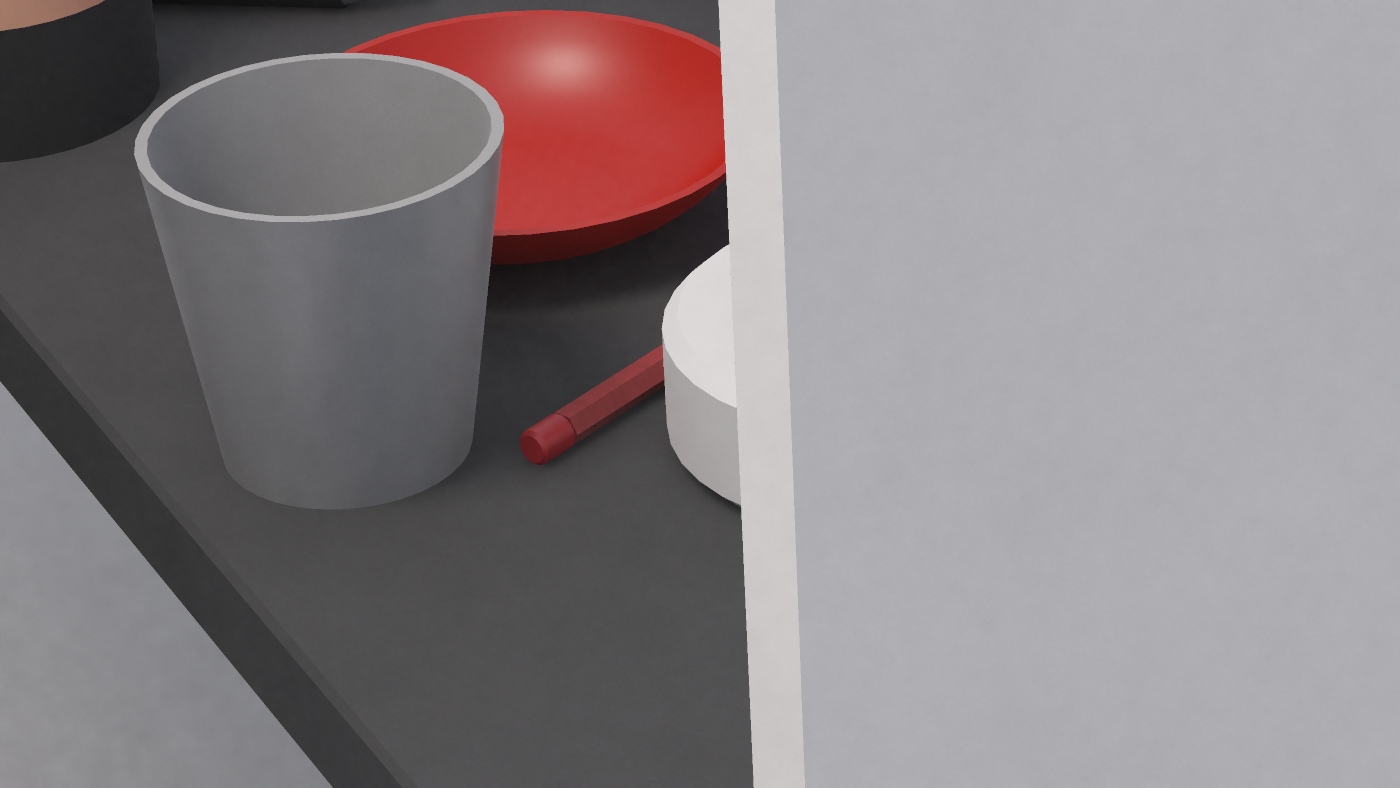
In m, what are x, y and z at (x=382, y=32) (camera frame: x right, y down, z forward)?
(-0.092, -0.105, 1.420)

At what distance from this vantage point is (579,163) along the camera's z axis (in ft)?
4.38

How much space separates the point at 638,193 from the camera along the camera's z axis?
131.8 cm

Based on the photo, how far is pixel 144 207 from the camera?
1332mm

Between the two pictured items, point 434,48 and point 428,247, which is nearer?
point 428,247

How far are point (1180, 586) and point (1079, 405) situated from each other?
4.8cm

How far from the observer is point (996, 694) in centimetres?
86.5

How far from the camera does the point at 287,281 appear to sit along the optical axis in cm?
114.7

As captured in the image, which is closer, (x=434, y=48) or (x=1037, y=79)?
(x=1037, y=79)

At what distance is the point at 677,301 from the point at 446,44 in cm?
18.8

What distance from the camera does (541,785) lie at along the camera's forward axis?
1.08m

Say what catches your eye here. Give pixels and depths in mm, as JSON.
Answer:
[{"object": "cup", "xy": [331, 300], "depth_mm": 1151}]

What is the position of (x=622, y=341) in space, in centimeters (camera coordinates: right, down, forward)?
(-2.0, -1.3, 125.6)

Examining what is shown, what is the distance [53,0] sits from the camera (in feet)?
4.40

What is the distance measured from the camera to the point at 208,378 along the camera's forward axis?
1.19 m

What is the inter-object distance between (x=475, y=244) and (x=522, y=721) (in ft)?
0.41

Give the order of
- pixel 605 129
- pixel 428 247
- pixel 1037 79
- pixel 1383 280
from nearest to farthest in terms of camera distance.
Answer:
pixel 1037 79, pixel 1383 280, pixel 428 247, pixel 605 129

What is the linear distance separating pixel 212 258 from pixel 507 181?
7.40 inches
